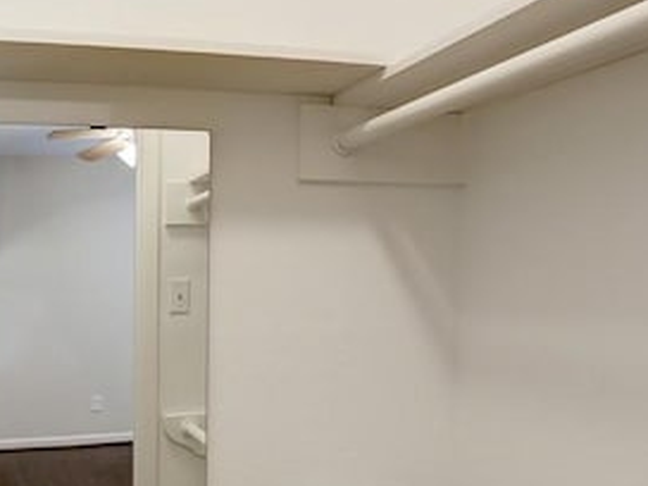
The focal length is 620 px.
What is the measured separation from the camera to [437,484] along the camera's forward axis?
1098 millimetres

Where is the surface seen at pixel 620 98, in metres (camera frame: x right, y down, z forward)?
(0.36, -0.18, 0.87)

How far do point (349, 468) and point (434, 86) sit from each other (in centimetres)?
62

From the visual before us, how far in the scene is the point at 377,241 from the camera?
42.1 inches

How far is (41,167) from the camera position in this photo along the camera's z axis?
2.86ft

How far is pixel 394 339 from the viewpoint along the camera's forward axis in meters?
1.07

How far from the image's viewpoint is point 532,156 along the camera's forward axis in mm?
1008

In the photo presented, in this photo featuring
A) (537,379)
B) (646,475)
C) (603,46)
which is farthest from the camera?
(537,379)

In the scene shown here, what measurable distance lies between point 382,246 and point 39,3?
0.66 metres

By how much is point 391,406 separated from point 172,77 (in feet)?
2.10

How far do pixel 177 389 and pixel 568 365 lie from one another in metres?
0.57

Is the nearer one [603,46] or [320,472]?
[603,46]

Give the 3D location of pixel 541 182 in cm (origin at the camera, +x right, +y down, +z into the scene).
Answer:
(30, -8, 99)

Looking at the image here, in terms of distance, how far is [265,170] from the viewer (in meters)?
1.00

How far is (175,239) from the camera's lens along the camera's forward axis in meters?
0.95

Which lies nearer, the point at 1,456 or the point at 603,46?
the point at 603,46

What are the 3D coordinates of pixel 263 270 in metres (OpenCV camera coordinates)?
(-0.10, 0.05, 0.99)

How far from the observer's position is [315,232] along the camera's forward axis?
1.03m

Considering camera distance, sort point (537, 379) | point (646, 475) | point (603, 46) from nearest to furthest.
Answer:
1. point (603, 46)
2. point (646, 475)
3. point (537, 379)

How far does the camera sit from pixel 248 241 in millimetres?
981

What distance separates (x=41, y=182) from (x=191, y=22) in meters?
0.34

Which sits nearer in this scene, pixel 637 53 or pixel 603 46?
pixel 603 46

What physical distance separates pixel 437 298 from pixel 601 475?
361 millimetres
